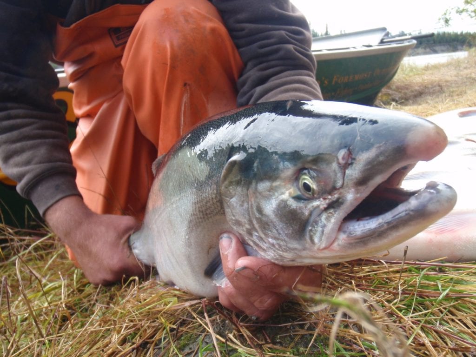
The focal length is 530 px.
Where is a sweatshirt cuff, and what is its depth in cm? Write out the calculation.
Position in the image: (53, 191)
Endpoints: (32, 201), (75, 180)
Apparent span = sqrt((75 - 32)^2 + (201 - 180)^2) = 48 px
True span ≈ 9.0 cm
Distance from the camera = focal length * true span / apparent span = 530 * 9.0 / 48 = 99.4 cm
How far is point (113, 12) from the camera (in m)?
1.043
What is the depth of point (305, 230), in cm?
57.5
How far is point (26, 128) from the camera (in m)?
1.005
